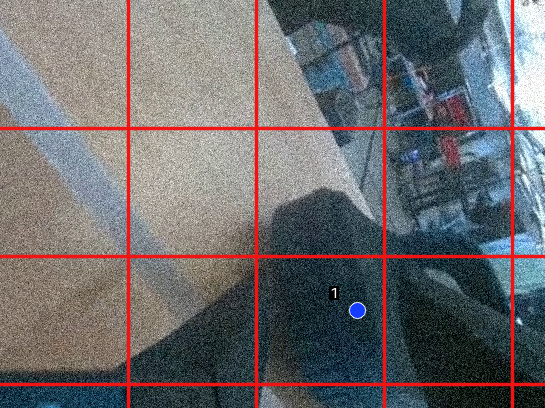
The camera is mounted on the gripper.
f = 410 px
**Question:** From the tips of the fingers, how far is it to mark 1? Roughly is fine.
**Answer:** approx. 2 cm

